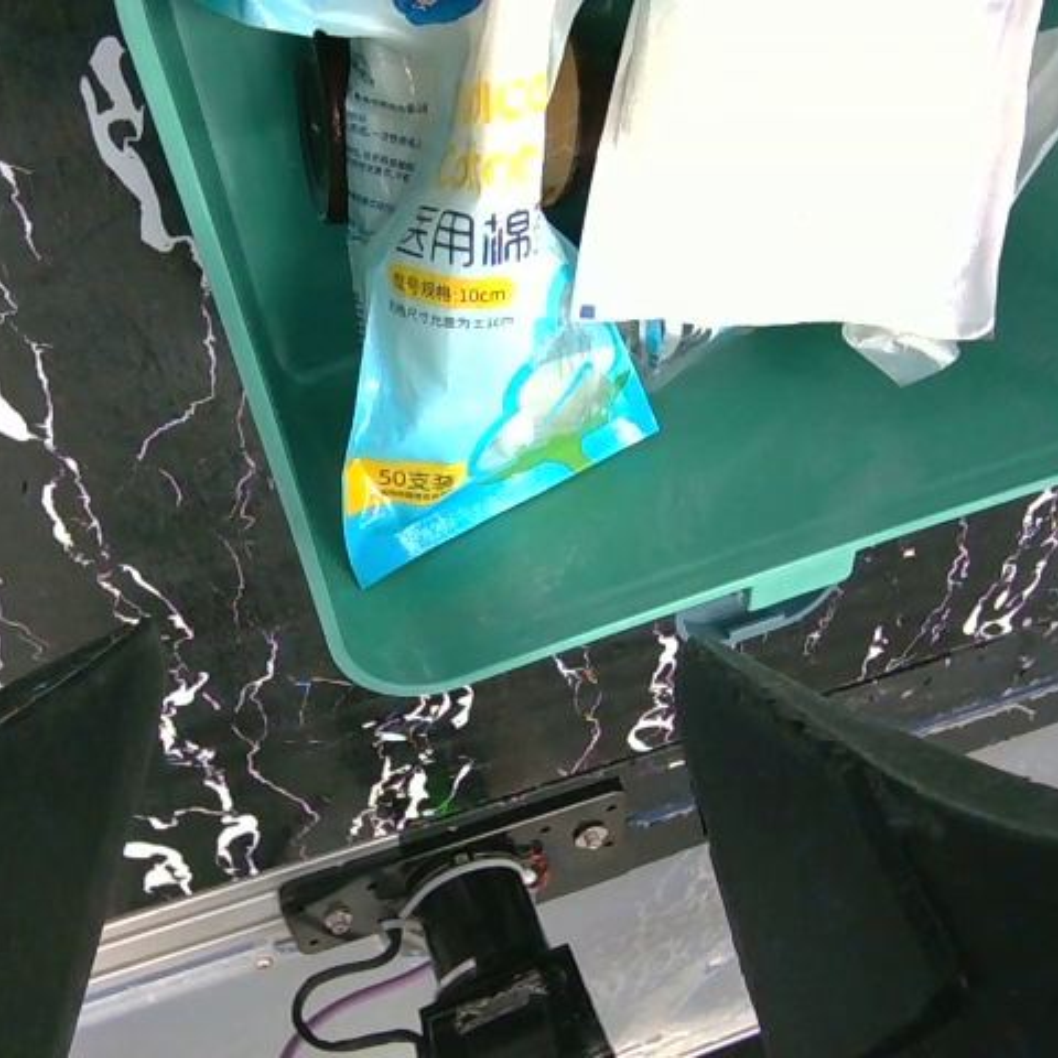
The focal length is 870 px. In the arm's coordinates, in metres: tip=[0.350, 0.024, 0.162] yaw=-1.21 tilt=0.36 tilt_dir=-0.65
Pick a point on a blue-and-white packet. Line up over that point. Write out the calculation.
Blue-and-white packet: at (474, 331)
Spot straight below the gripper: (341, 465)
Error right in the picture ≈ 0.027 m
Error up in the picture ≈ 0.032 m
Picture right, in the arm's axes = (cos(yaw), sin(yaw)) = (cos(-1.21), sin(-1.21)) = (0.353, -0.936)
Picture up, in the arm's axes = (-sin(yaw), cos(yaw)) = (0.936, 0.353)
Move = error right × picture right + error up × picture up = 0.027 × (0.353, -0.936) + 0.032 × (0.936, 0.353) = (0.039, -0.014) m
Goal = tip + move = (0.350, 0.024) + (0.039, -0.014) = (0.389, 0.010) m
Distance to move = √(0.039² + (-0.014)²) = 0.041 m
Already lined up (within 0.02 m)? 0.041 ≥ 0.02, so no
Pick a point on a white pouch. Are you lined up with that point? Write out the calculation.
White pouch: at (794, 155)
Spot straight below the gripper: (341, 465)
Error right in the picture ≈ 0.094 m
Error up in the picture ≈ 0.060 m
Picture right, in the arm's axes = (cos(yaw), sin(yaw)) = (cos(-1.21), sin(-1.21)) = (0.353, -0.936)
Picture up, in the arm's axes = (-sin(yaw), cos(yaw)) = (0.936, 0.353)
Move = error right × picture right + error up × picture up = 0.094 × (0.353, -0.936) + 0.060 × (0.936, 0.353) = (0.089, -0.067) m
Goal = tip + move = (0.350, 0.024) + (0.089, -0.067) = (0.439, -0.043) m
Distance to move = √(0.089² + (-0.067)²) = 0.111 m
Lined up (within 0.02 m)? 0.111 ≥ 0.02, so no
